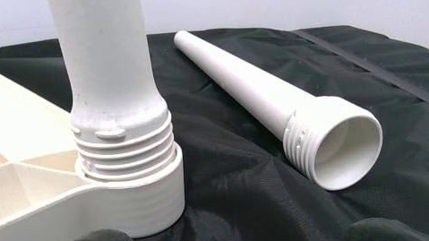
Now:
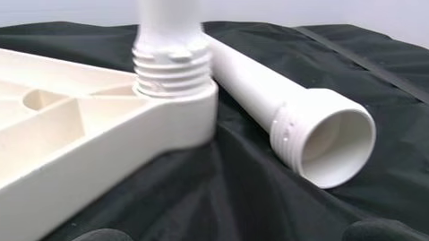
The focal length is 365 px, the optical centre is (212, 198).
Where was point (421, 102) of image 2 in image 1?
[422, 101]
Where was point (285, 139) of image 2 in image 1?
[298, 146]
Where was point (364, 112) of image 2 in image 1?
[371, 117]
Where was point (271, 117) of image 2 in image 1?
[283, 126]
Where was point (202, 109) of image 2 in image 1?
moved
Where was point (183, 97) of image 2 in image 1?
moved
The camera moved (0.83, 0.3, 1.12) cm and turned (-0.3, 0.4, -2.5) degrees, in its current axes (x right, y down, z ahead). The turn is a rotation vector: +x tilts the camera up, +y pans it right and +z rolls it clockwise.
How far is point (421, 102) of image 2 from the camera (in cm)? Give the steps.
In image 1: (422, 101)
Lens distortion: small
Without the rotation = (422, 101) rotated by (0.3, -0.4, 2.5) degrees = (423, 109)
Shift in y = 109 - 102 = 7 px, too small to triangulate
Depth by eye ~ 29.1 cm
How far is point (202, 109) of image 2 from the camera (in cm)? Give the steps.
In image 1: it moved, so can't triangulate
Depth by eye ~ 21.0 cm
